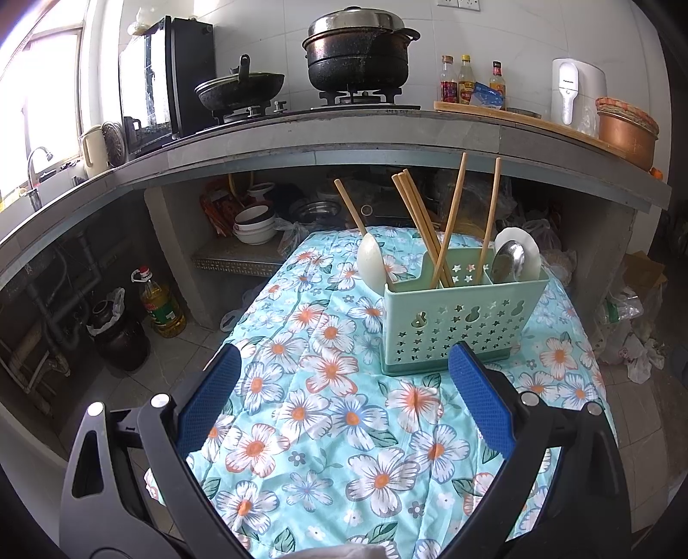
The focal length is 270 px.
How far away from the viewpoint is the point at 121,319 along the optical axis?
2.552 ft

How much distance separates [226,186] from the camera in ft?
3.31

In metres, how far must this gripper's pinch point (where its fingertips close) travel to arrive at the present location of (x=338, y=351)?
0.22

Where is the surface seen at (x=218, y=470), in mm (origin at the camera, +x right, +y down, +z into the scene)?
(-138, 214, 202)

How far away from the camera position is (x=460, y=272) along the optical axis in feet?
0.98

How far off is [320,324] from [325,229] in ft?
1.39

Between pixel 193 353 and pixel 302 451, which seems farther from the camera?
pixel 193 353

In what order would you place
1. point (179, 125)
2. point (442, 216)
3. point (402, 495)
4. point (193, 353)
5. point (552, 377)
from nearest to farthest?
1. point (402, 495)
2. point (552, 377)
3. point (442, 216)
4. point (179, 125)
5. point (193, 353)

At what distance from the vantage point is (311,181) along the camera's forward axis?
1153 millimetres

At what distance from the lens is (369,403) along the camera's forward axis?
277mm

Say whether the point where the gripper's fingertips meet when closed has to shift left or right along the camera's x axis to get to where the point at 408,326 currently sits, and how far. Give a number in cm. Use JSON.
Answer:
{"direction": "right", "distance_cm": 6.4}

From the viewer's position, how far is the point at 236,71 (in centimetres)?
64.1

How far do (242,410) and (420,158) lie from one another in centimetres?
52.2

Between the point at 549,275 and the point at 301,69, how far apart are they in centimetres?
113.6

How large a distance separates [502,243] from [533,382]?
0.19 meters

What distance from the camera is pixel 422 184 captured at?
92.7cm

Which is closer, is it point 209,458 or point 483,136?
point 209,458

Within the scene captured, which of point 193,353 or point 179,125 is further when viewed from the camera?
point 193,353

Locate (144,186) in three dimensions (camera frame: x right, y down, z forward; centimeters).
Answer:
(-69.1, -29.9, 67.6)

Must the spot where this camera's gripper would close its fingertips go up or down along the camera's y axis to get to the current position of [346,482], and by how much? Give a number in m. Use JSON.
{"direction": "down", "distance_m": 0.171}

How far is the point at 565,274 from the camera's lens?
1.843 feet

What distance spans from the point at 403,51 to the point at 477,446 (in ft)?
2.66

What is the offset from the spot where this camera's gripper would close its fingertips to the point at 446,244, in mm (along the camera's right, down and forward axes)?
(101, -64, 121)

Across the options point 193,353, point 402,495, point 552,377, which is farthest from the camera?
point 193,353

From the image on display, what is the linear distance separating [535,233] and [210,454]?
951 millimetres

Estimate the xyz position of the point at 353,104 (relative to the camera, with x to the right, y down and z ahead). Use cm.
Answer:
(1.9, -41.5, 55.4)

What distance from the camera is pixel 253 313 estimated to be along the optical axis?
1.394 ft
